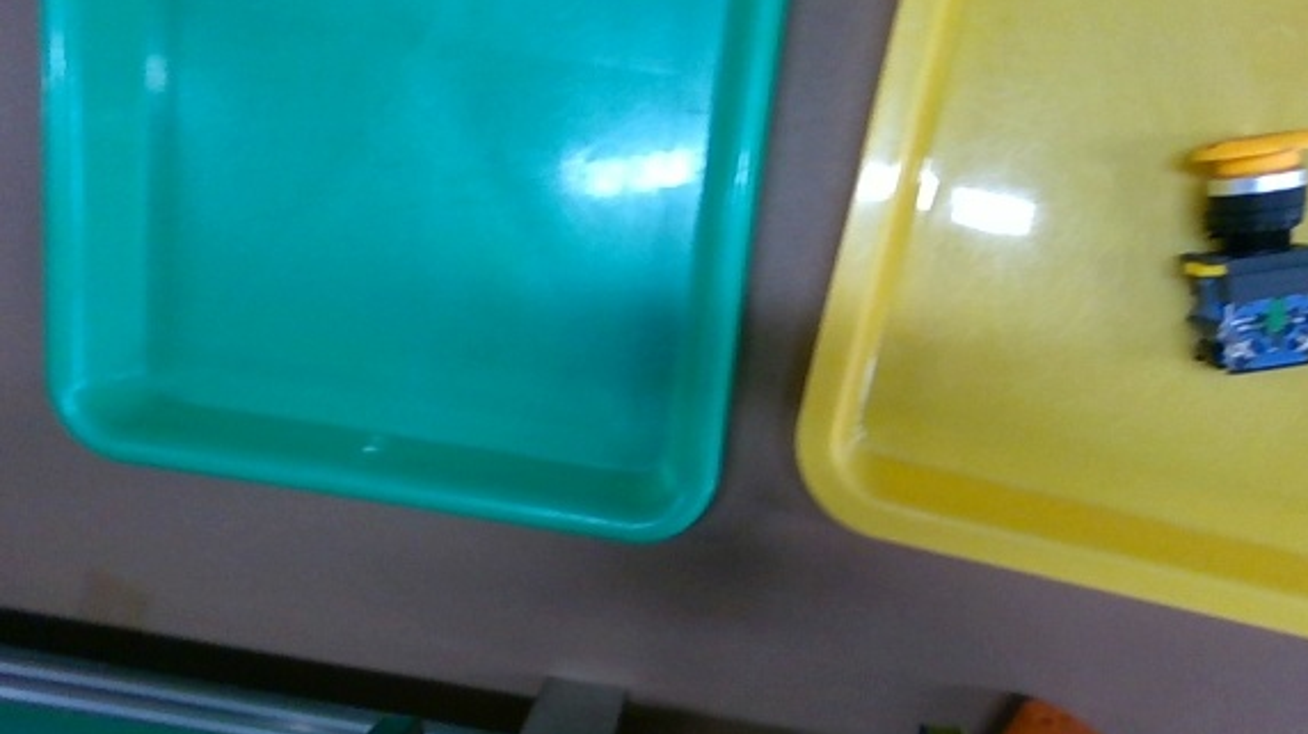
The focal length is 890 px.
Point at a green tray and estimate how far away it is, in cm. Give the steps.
Location: (403, 149)
Endpoints: (46, 208), (753, 208)
Apparent size = 753 − 46 = 707 px
True size ≈ 25.5 cm
Depth = focal length × true size / apparent size = 890 × 25.5 / 707 = 32.1 cm
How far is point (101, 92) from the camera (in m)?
0.316
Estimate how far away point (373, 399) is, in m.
0.346
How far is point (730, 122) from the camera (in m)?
0.309
